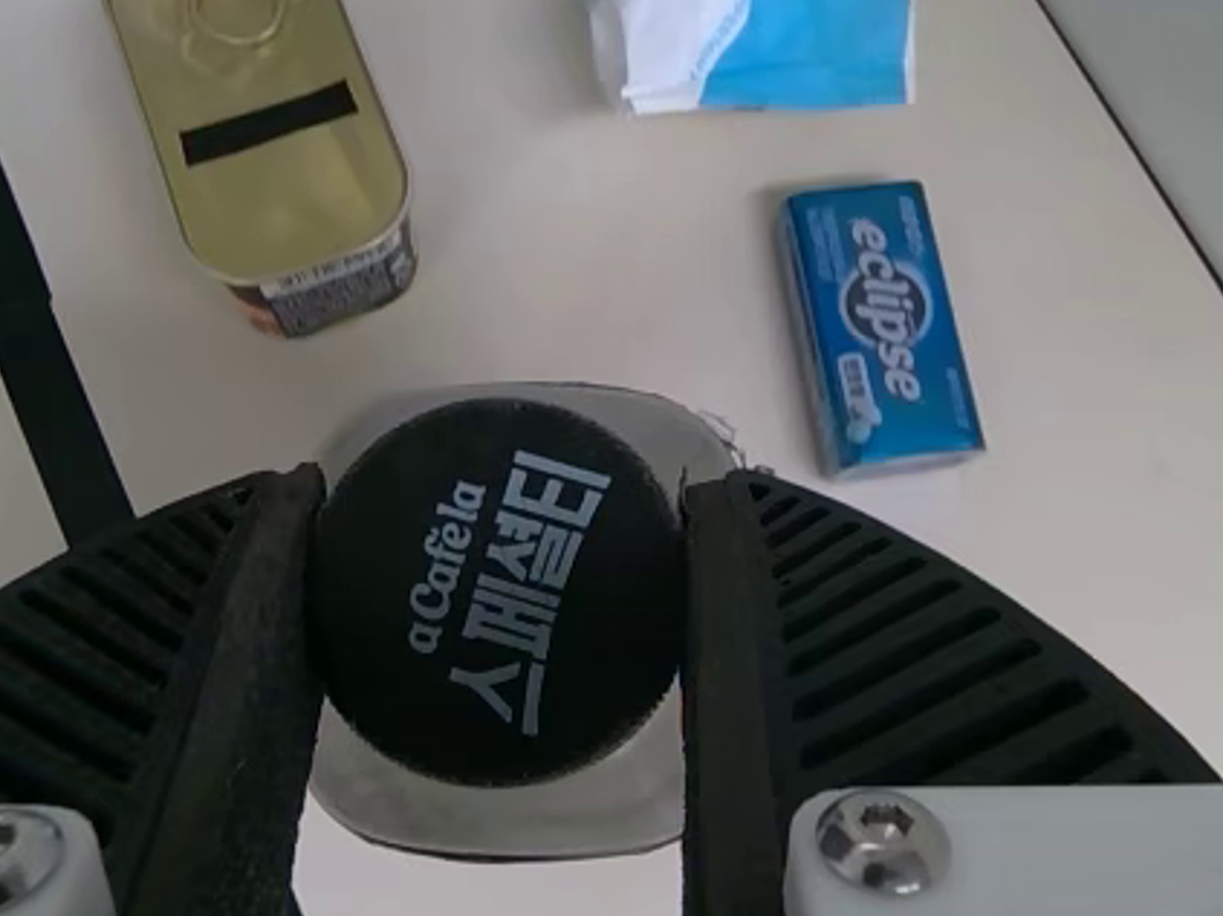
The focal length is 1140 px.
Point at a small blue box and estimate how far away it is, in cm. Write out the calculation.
Pixel: (886, 330)
Edge pixels: (848, 185), (904, 466)
Span in the image = √((904 - 848)² + (466 - 185)²) = 287 px
Actual span ≈ 7.8 cm
Depth = focal length · actual span / span in the image = 1140 · 7.8 / 287 = 31.0 cm
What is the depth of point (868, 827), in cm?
6.3
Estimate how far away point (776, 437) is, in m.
0.309
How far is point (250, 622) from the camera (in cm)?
9.3
